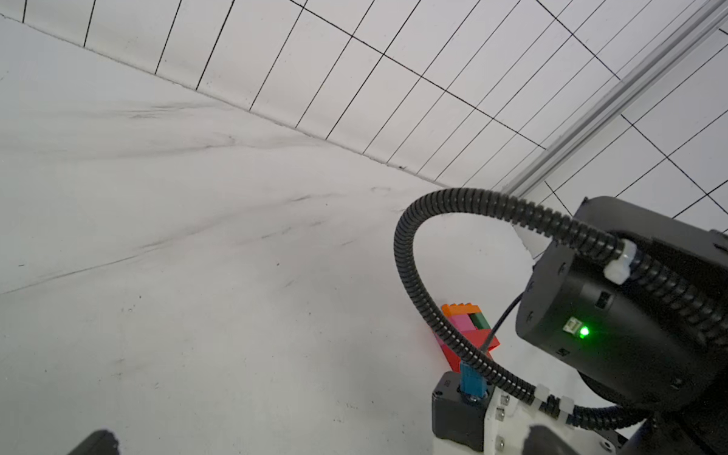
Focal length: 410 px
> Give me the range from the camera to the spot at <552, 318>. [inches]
Approximately 7.0 inches.
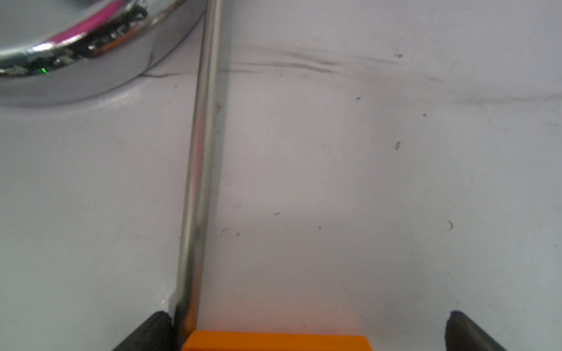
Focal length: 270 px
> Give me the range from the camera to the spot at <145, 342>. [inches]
Approximately 3.4 inches.
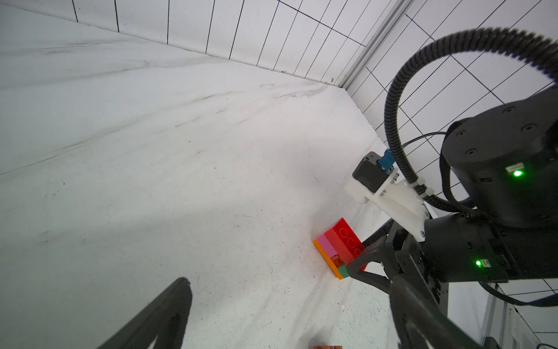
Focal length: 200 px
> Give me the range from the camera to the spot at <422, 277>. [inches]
Approximately 6.7 inches.
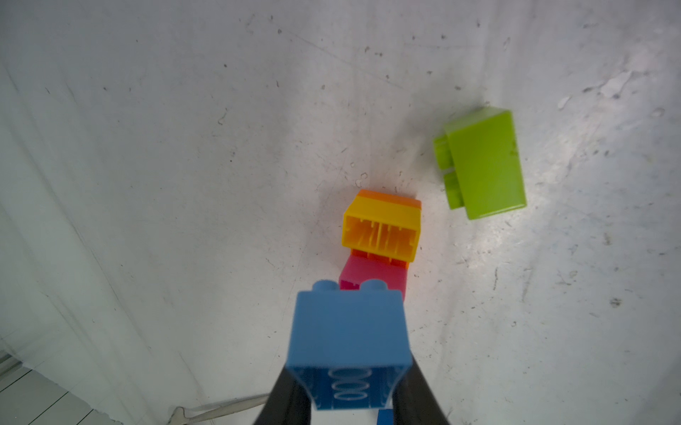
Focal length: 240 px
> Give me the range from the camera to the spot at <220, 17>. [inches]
Approximately 4.2 inches.
